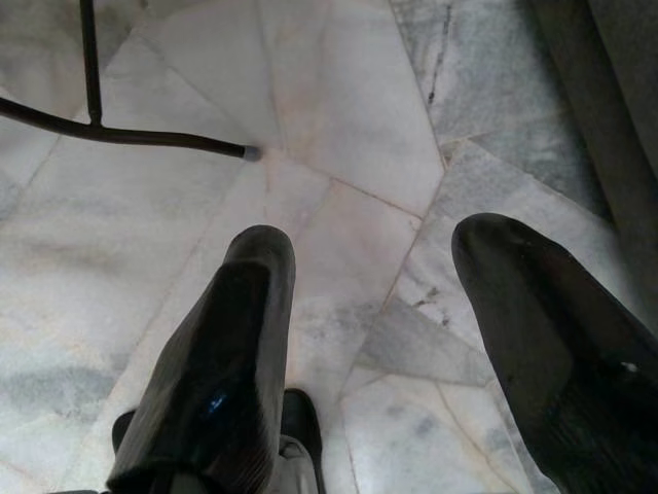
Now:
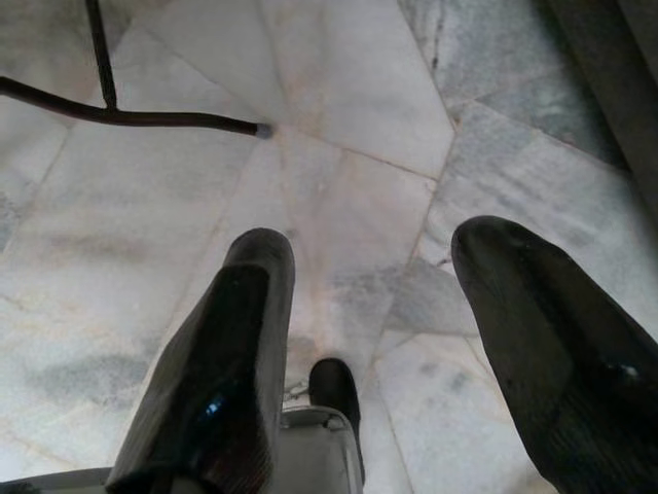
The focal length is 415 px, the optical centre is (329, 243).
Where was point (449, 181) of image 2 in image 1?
[434, 221]
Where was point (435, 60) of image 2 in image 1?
[432, 94]
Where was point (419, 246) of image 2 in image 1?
[398, 285]
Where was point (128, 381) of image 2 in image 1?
[93, 395]
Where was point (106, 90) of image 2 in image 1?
[92, 104]
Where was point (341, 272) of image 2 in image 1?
[316, 304]
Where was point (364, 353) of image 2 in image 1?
[331, 389]
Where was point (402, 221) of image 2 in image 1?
[382, 257]
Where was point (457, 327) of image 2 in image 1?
[427, 371]
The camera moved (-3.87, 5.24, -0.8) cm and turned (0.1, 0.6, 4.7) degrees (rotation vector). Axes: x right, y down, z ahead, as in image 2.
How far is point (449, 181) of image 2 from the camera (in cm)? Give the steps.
Same point in image 1: (434, 221)
Lens distortion: small
With the camera's turn undone = (434, 221) rotated by (-0.1, -0.6, -4.7) degrees = (427, 213)
Disparity in y = 213 - 181 = 32 px
Pixels from centre = 213 - 243 = -30 px
Depth = (focal length * move down - pixels from centre * move ahead) / disparity = (415 * 5.24 - (-30) * (-0.8)) / 32 = (2174.6 - 24) / 32 = 2150.6 / 32 = 67.2 cm
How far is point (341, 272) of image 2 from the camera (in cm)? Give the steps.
Same point in image 1: (316, 304)
Lens distortion: small
With the camera's turn undone = (316, 304) rotated by (-0.1, -0.6, -4.7) degrees = (317, 306)
Disparity in y = 306 - 272 = 34 px
Pixels from centre = 306 - 243 = 63 px
Depth = (focal length * move down - pixels from centre * move ahead) / disparity = (415 * 5.24 - 63 * (-0.8)) / 34 = (2174.6 - (-50.4)) / 34 = 2225 / 34 = 65.4 cm
